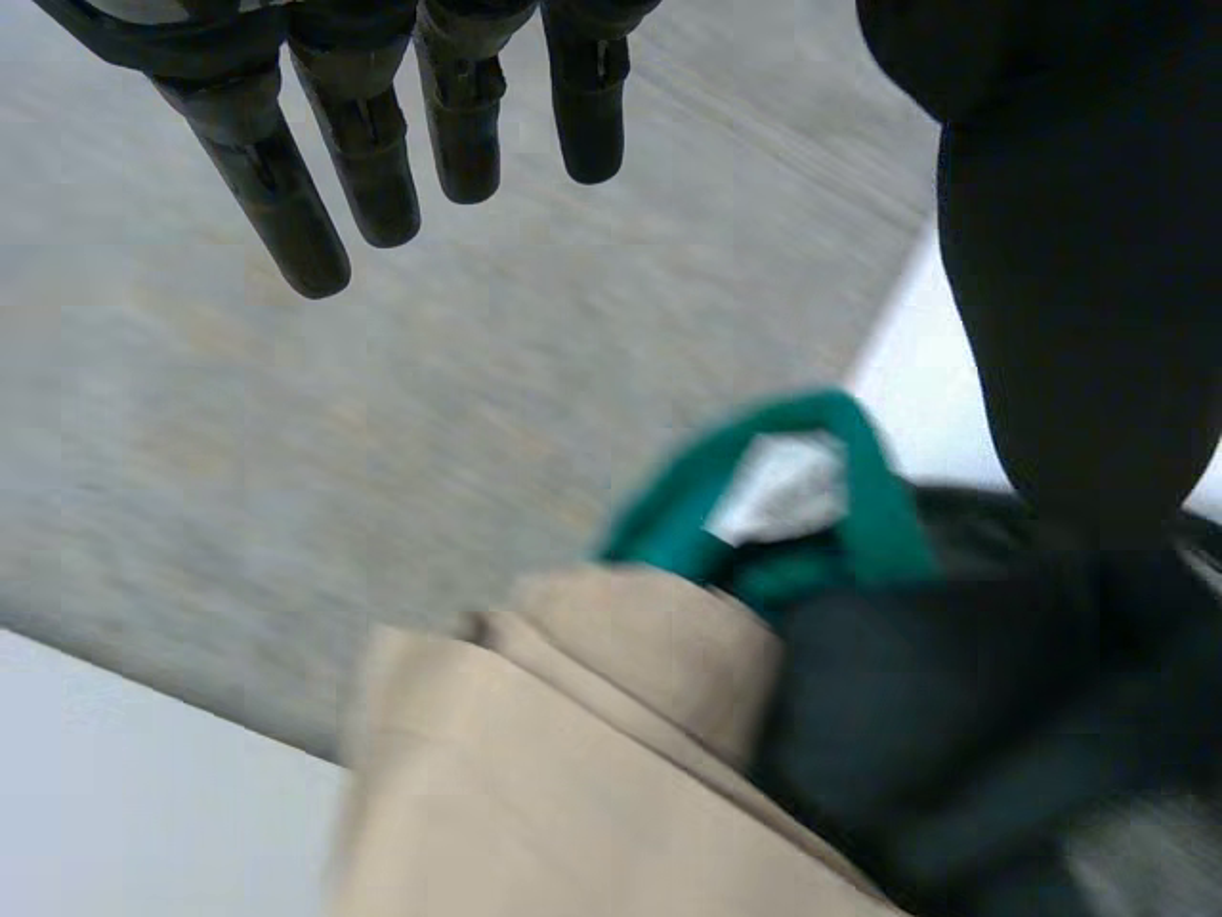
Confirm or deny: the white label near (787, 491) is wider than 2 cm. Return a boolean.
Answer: True
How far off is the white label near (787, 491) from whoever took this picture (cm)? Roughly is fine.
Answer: Approximately 25 cm
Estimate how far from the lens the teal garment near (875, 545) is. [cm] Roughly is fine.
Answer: Approximately 21 cm
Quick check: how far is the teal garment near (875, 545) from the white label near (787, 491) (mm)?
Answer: Approximately 41 mm
